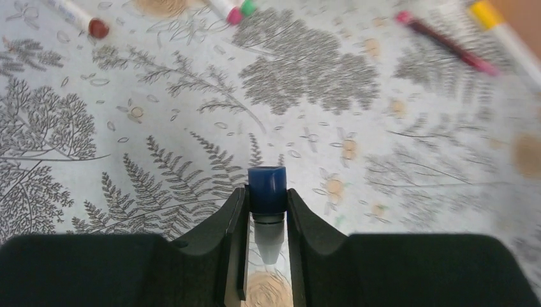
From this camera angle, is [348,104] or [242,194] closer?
[242,194]

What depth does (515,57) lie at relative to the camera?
0.907 feet

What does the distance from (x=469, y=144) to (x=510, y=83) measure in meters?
0.088

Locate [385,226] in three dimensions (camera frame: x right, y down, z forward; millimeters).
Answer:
(92, 57, 223)

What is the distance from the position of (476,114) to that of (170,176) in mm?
282

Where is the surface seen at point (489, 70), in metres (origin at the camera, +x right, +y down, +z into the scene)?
(0.216, -0.086, 0.270)

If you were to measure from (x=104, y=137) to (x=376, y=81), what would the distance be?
0.716 feet

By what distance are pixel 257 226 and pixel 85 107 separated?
143mm

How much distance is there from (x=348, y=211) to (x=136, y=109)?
17.5 centimetres

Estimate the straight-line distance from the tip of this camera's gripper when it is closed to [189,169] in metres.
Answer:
0.072

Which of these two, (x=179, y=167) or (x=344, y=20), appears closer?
(x=179, y=167)

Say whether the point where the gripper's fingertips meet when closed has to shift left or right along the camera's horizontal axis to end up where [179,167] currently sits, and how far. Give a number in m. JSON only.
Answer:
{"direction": "left", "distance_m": 0.063}

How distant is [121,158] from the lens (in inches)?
7.27

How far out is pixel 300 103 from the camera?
22.0cm

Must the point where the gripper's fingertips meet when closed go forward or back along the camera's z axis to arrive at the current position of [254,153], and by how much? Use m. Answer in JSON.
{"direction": "forward", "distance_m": 0.057}

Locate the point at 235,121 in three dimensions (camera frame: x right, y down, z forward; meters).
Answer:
(-0.028, -0.026, 0.206)

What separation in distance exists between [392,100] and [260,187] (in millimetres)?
167

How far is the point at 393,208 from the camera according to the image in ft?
0.746

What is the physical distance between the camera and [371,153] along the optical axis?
0.752 ft

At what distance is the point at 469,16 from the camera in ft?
0.904

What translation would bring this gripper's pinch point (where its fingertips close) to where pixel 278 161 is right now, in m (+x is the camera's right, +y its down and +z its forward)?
(0.007, -0.015, 0.060)

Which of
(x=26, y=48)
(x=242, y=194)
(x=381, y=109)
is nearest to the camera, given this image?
(x=242, y=194)

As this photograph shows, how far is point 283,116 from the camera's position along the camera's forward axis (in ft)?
0.707

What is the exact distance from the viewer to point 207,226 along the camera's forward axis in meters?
0.090

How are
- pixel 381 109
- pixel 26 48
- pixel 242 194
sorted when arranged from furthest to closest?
pixel 381 109
pixel 26 48
pixel 242 194

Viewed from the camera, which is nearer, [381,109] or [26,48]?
[26,48]

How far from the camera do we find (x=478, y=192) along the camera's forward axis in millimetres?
250
